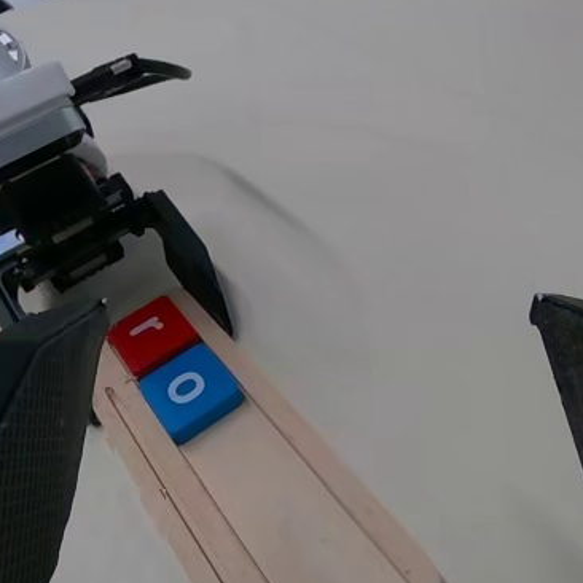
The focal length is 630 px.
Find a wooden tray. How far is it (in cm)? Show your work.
Location: (290, 553)
Endpoints: (180, 559), (317, 437)
Apparent span = √((317 − 180)² + (559 − 437)²) = 183 px
True span ≈ 6.2 cm
Distance from the camera = focal length × true span / apparent span = 630 × 6.2 / 183 = 21.3 cm
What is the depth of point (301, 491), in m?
0.214
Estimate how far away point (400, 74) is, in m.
0.413
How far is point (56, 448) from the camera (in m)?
0.077
